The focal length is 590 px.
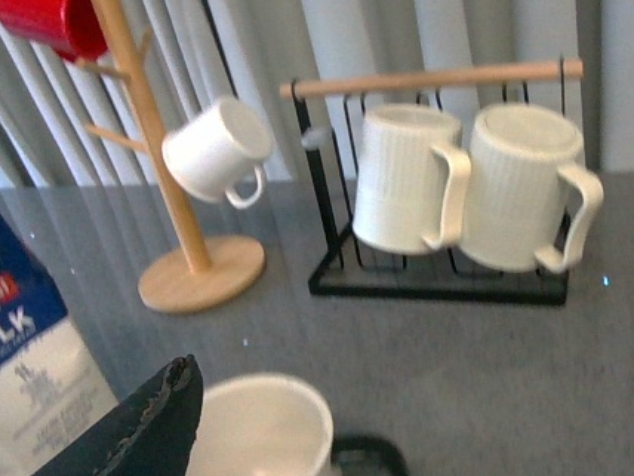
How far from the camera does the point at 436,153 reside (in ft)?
1.364

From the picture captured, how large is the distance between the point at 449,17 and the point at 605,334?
1.208 ft

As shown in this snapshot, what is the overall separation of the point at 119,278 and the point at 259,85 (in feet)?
0.922

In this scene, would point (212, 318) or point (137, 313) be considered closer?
point (212, 318)

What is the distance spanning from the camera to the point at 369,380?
1.412 feet

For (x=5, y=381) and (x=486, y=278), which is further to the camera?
(x=486, y=278)

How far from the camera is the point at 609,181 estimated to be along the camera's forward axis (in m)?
0.612

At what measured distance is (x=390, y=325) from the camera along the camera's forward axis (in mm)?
482

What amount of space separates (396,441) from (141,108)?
35.0 cm

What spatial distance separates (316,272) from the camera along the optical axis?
56.3cm

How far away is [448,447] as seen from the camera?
14.20 inches

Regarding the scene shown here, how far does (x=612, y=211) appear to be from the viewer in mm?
560

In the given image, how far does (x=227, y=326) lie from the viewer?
0.536 meters

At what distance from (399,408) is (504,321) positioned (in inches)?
4.66

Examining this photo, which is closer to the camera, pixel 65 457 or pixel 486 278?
pixel 65 457

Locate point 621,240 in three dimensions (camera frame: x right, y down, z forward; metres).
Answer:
(0.277, 0.003, 0.511)

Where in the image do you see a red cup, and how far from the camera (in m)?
[48, 5], 0.485 m

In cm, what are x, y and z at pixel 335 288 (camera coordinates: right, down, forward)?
(1.8, 4.6, 53.5)
